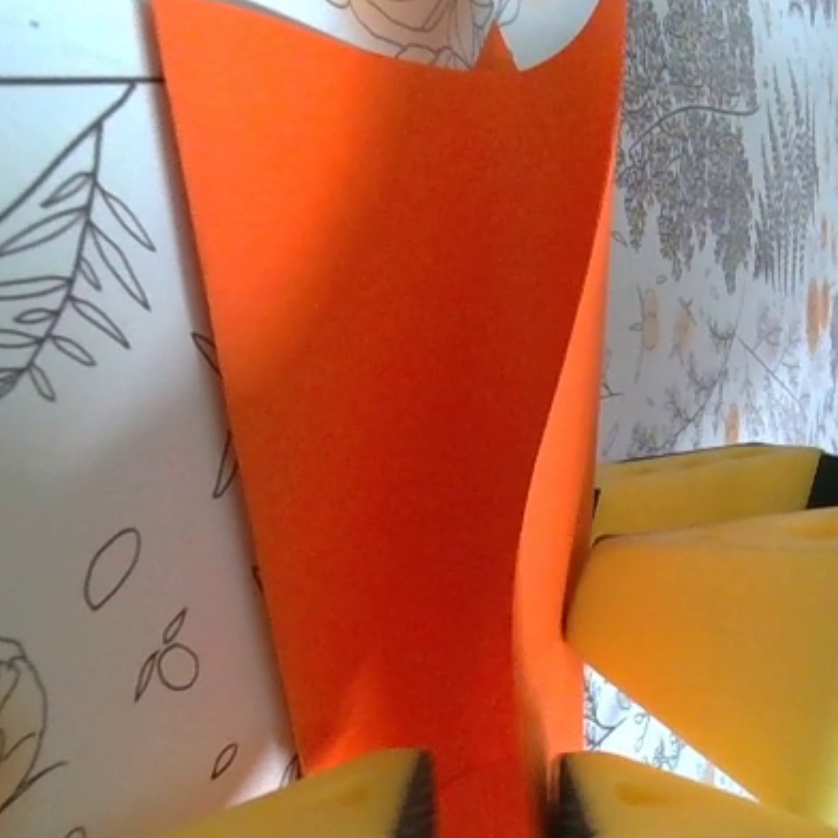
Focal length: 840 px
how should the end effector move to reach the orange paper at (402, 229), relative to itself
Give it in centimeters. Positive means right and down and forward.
(-1.1, -5.6, 3.1)
